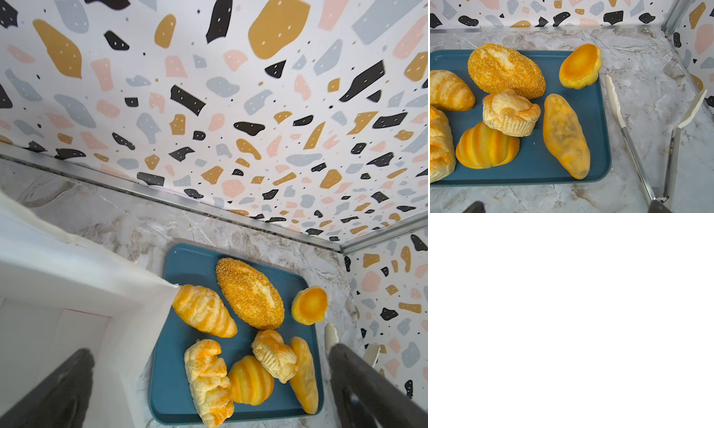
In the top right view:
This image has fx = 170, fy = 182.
the dark-teal flat tray at (533, 156) approach depth from fingertips ... 156 mm.
side shift to align with the dark-teal flat tray at (533, 156) ... Left by 52 mm.
